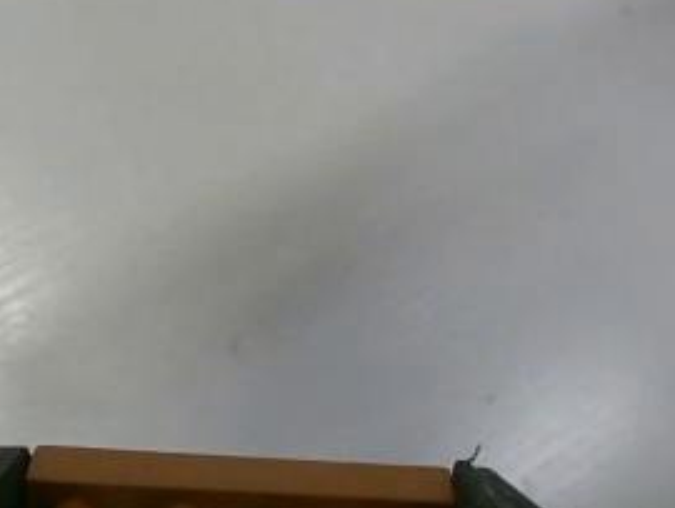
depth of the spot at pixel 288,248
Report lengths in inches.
Around 10.5 inches.
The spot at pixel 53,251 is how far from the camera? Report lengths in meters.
Around 0.252 meters.
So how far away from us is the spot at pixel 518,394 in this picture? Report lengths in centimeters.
Around 28.0 centimeters.
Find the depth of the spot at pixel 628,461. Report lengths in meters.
Around 0.288 meters.
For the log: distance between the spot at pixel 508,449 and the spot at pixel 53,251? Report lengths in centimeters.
Around 13.7 centimeters.
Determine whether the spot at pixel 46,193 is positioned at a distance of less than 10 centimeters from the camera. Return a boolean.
False
